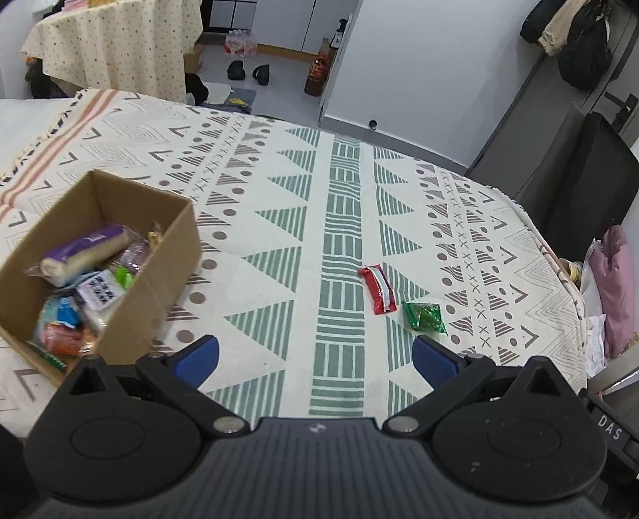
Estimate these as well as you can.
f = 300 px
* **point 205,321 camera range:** 29.2cm
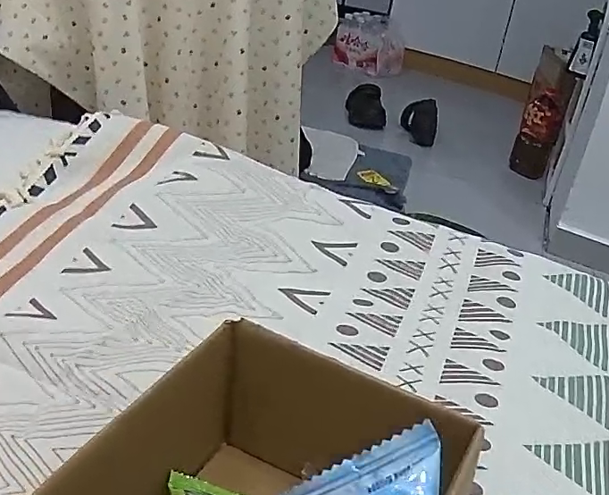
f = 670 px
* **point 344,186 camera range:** 175.5cm
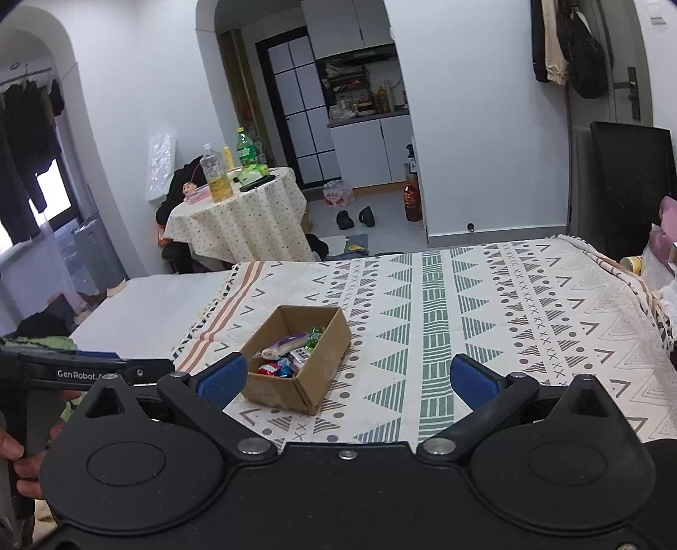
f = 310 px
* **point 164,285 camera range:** 116.8cm
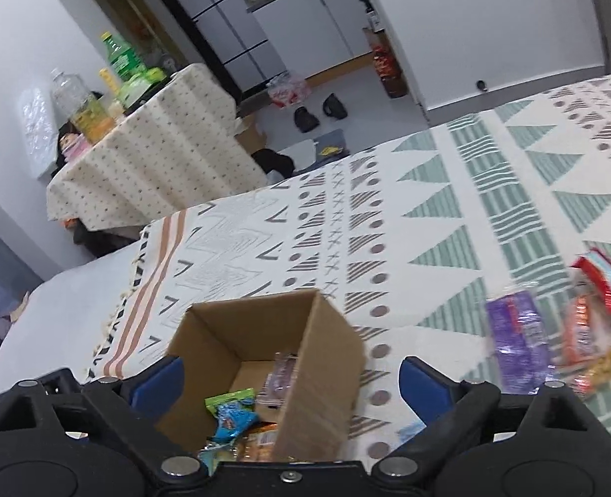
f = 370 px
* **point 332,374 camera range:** 25.6cm
